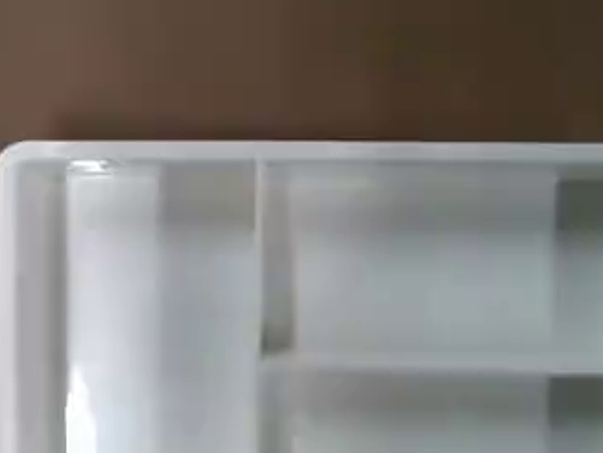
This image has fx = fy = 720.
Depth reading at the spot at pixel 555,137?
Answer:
27.4 centimeters
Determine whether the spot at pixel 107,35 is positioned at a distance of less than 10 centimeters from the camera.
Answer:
no
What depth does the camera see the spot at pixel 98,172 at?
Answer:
26.0 centimeters
